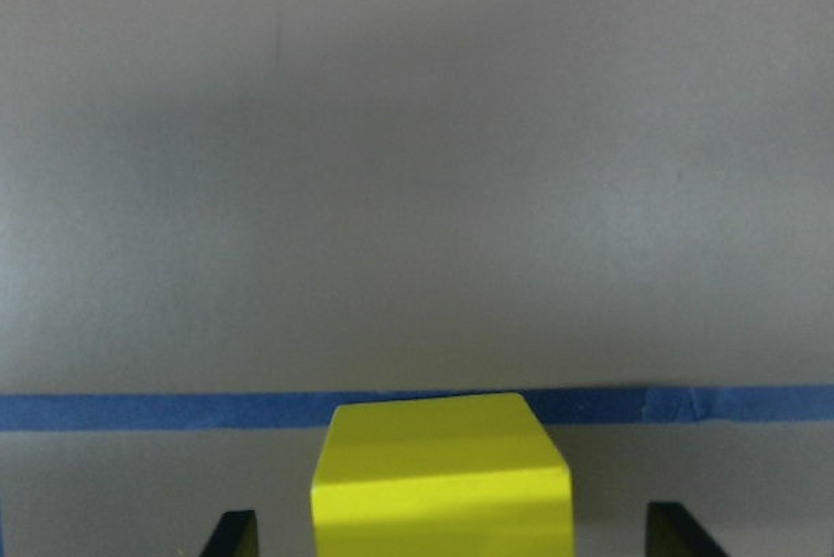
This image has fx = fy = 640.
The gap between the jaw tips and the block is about 5 cm.
